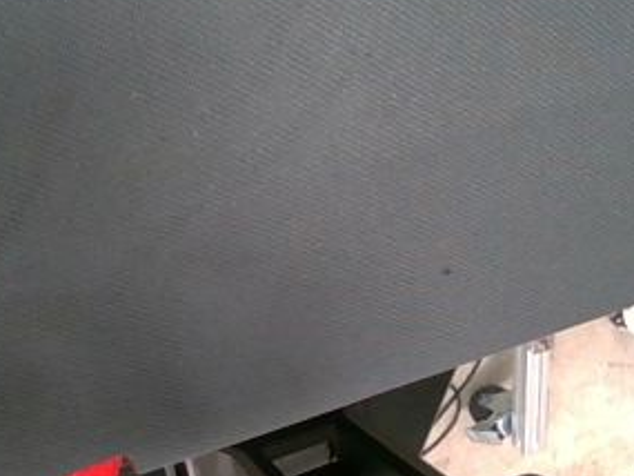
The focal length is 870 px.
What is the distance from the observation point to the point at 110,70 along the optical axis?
15.4 centimetres

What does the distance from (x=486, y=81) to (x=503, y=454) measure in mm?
1332

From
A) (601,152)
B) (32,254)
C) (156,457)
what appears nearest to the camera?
(32,254)

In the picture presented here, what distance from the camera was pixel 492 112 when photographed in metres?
0.190

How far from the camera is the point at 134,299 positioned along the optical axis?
0.559 ft

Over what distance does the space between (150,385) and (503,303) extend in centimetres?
8.7

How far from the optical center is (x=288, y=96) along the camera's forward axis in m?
0.169

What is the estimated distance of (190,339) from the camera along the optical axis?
178 mm

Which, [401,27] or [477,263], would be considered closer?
[401,27]

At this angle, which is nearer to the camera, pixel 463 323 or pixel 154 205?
pixel 154 205

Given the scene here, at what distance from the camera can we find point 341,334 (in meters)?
0.194

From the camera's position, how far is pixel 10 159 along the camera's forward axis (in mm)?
152

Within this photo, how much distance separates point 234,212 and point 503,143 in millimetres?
63

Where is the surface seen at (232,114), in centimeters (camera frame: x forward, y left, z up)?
(16.6, 1.6, 2.3)

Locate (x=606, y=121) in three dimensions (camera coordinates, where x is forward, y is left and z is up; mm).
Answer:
(203, -67, 27)

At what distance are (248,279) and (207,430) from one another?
0.036 metres

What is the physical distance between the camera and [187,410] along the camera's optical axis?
0.184m

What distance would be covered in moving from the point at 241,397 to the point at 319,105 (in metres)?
0.065

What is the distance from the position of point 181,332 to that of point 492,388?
122.9cm

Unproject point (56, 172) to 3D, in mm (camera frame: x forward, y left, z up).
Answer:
(156, 47, 12)

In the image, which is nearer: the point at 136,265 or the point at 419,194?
the point at 136,265

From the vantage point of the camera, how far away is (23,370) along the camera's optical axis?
16.6 cm

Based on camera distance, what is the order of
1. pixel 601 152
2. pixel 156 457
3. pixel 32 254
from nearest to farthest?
pixel 32 254 → pixel 156 457 → pixel 601 152
